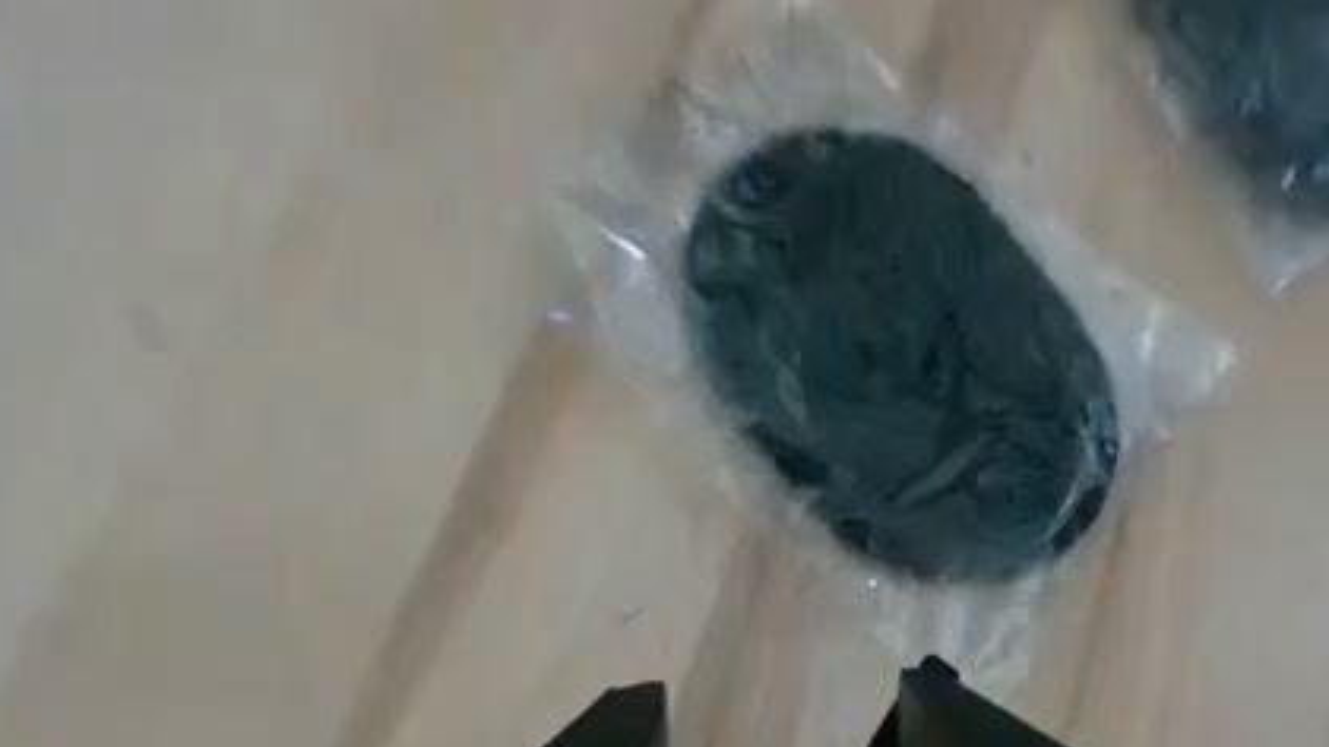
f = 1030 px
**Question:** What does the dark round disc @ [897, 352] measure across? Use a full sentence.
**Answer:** From the image, the width of the dark round disc @ [897, 352] is estimated at 0.099 m.

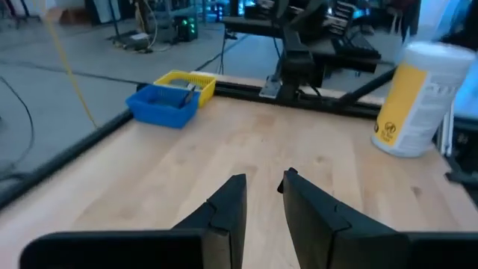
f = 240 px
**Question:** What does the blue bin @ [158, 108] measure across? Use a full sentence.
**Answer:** From the image, the width of the blue bin @ [158, 108] is estimated at 0.164 m.

